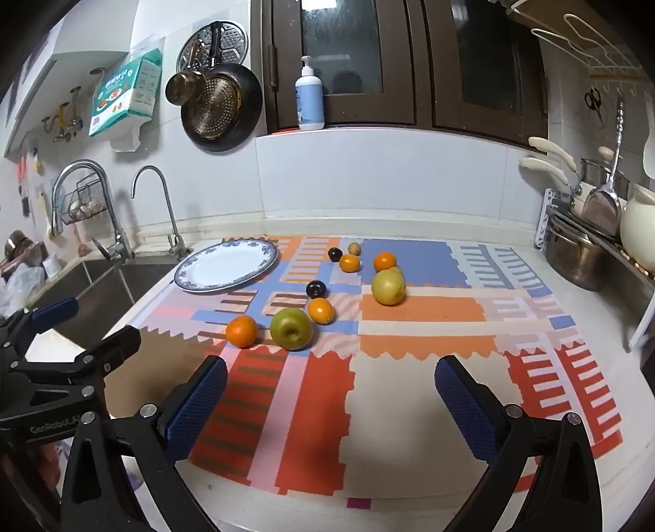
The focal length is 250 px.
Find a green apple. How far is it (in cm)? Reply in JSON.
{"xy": [292, 327], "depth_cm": 27.3}
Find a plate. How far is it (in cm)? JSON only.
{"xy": [226, 264], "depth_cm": 48.7}
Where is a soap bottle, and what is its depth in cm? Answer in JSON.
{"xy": [308, 85], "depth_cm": 42.5}
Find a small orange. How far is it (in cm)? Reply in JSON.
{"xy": [242, 329], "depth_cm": 28.4}
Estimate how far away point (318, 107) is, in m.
0.461
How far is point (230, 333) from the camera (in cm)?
28.5
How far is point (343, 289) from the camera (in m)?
0.396
